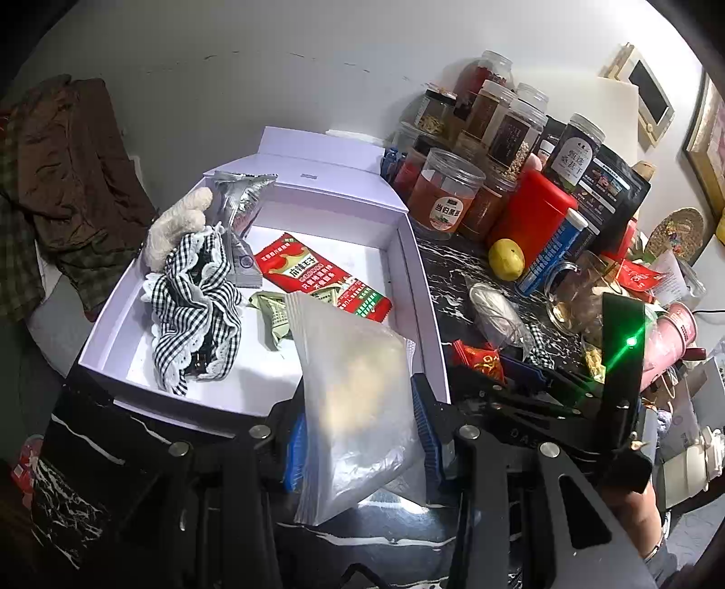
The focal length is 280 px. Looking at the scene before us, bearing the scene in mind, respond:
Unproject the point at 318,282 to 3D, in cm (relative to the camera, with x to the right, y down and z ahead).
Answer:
(-3.8, -2.1, 24.2)

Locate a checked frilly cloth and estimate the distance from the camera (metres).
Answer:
(199, 308), 0.144 metres

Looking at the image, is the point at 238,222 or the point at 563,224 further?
the point at 563,224

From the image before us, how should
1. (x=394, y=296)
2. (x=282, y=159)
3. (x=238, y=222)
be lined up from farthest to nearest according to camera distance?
(x=282, y=159), (x=394, y=296), (x=238, y=222)

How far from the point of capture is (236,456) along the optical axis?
0.063 metres

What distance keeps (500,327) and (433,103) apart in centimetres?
39.4

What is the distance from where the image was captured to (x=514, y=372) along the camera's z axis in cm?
22.3

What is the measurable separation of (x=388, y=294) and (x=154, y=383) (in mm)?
220

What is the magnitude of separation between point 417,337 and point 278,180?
0.203 meters

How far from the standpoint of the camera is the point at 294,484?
0.214 ft

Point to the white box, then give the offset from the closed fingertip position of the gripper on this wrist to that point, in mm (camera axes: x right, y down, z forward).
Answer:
(421, 281), offset (48, -55, 90)

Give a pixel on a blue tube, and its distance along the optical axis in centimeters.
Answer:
(552, 253), 29.8 centimeters

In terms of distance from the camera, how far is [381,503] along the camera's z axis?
5.96 inches

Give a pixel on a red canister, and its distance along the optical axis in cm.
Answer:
[530, 212], 32.7 cm

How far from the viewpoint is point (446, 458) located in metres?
0.070

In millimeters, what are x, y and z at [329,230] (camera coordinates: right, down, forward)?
(-35, -84, 295)

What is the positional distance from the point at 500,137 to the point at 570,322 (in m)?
0.283

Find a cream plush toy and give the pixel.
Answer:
(174, 226)

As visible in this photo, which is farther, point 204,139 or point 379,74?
point 204,139

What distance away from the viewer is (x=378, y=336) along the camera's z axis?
0.126 m

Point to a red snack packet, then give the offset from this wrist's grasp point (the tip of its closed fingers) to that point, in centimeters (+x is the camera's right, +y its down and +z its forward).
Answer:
[321, 276], offset (-3.6, -6.2, 11.8)

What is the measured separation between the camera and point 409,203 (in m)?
0.374

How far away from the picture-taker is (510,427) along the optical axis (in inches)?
5.35
